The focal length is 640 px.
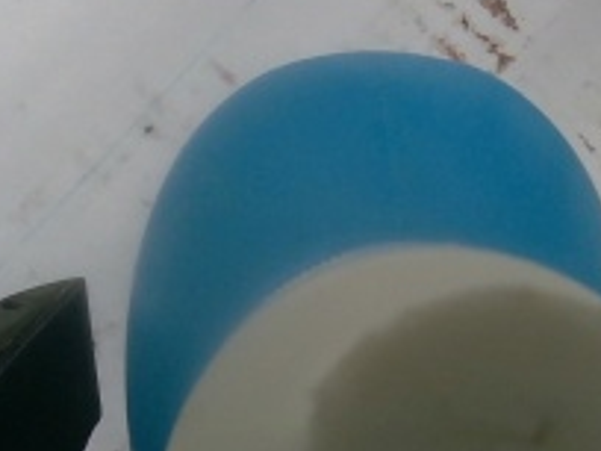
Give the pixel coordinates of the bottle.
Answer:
(375, 190)

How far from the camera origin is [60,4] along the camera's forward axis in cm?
22.1

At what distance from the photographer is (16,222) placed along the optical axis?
0.733 feet

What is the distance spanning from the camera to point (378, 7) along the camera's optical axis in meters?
0.22

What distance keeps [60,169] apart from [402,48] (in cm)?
12.4

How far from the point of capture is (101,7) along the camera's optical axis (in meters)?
0.22

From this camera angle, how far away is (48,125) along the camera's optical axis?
0.730 ft

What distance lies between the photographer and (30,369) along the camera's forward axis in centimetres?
8.0

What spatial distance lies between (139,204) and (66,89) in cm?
4.6

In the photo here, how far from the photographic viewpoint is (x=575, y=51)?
221 mm

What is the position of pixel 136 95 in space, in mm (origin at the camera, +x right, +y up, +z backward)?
(-56, 44, -222)

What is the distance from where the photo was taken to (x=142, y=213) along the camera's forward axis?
223mm

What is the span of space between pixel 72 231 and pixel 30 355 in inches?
5.93

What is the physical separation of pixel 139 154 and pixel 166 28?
4.4 cm

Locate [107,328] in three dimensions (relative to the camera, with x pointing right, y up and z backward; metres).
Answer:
(-0.068, -0.037, -0.224)
